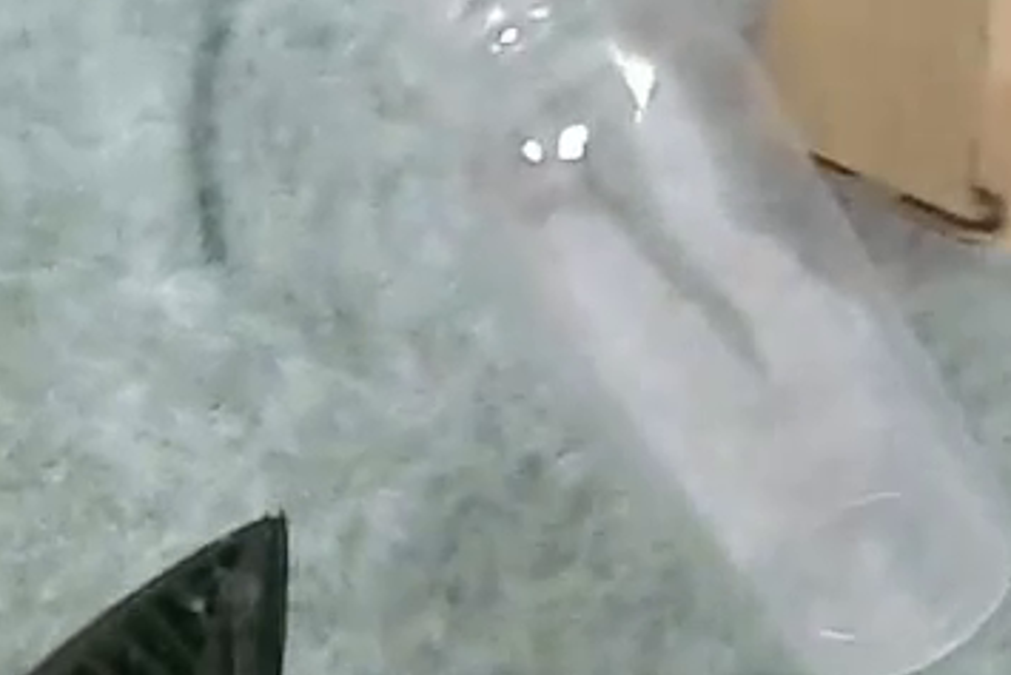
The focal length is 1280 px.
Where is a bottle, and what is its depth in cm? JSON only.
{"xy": [696, 277], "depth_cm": 18.6}
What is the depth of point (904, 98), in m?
0.146
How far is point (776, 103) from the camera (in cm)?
18.0
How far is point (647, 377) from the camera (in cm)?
18.9
